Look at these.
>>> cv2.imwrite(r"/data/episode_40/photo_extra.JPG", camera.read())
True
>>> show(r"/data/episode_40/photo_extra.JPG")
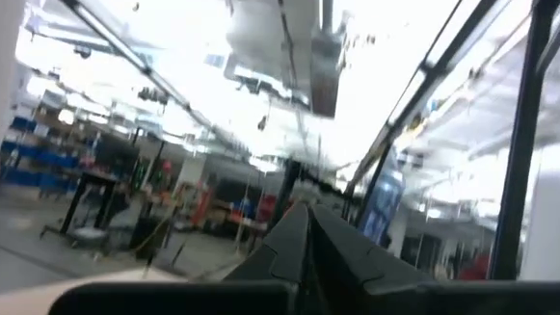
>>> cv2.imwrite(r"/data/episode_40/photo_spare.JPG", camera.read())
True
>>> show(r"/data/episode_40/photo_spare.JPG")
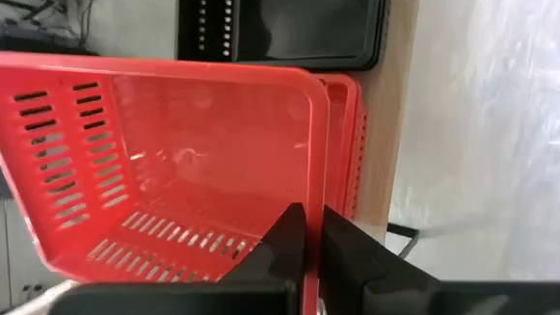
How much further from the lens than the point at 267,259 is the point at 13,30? 6.9ft.
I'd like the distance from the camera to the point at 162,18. 6.3ft.
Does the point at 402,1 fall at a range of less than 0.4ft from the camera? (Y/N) N.
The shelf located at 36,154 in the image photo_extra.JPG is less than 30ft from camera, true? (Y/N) Y.
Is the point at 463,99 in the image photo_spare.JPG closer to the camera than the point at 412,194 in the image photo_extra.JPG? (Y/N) Y.
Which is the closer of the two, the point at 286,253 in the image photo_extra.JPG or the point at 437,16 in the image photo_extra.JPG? The point at 286,253 in the image photo_extra.JPG.
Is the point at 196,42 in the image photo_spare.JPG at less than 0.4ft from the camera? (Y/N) N.
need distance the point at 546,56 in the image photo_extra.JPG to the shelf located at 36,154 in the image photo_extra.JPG 16.6ft.
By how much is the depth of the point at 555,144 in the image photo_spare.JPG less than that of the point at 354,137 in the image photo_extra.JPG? 12.6ft.
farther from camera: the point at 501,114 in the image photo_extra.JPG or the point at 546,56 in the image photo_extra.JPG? The point at 501,114 in the image photo_extra.JPG.
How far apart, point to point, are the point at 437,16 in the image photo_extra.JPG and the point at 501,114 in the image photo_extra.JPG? 4.7ft.
